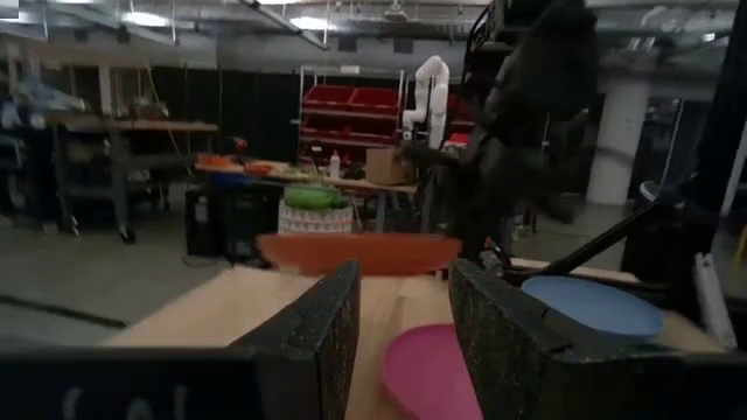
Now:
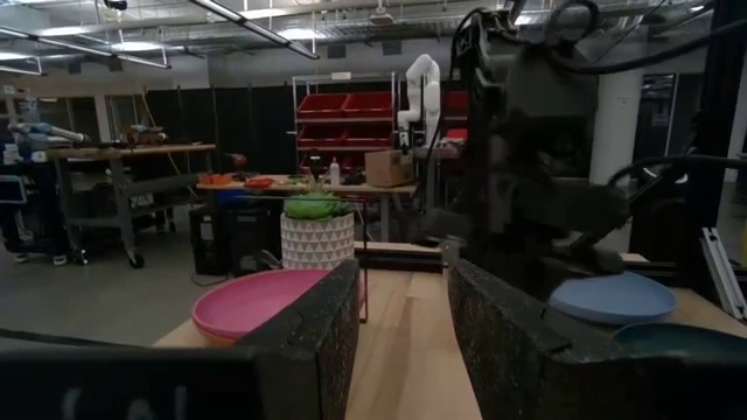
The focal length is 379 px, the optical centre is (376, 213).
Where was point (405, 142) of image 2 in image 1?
[408, 142]
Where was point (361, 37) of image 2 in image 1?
[373, 33]
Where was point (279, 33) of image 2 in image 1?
[292, 21]
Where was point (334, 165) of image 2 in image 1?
[335, 158]
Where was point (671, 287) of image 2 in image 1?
[660, 308]
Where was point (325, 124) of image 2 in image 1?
[329, 116]
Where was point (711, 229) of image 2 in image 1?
[705, 255]
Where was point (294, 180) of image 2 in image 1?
[294, 169]
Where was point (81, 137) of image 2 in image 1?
[82, 106]
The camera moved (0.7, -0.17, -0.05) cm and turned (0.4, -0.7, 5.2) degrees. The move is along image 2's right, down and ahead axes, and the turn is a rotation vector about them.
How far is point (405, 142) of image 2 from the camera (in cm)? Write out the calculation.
Match in image 1: (408, 142)
Lens distortion: small
Without the rotation = (408, 142) rotated by (-0.4, 0.7, -5.2) degrees = (406, 142)
Parallax in x = 406 − 405 = 1 px, too small to triangulate
Depth by eye ≈ 277.0 cm
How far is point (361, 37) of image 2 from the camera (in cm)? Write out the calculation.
Match in image 1: (373, 33)
Lens distortion: small
Without the rotation = (373, 33) rotated by (-0.4, 0.7, -5.2) degrees = (362, 37)
Parallax in x = 362 − 361 = 1 px, too small to triangulate
Depth by eye ≈ 504.1 cm
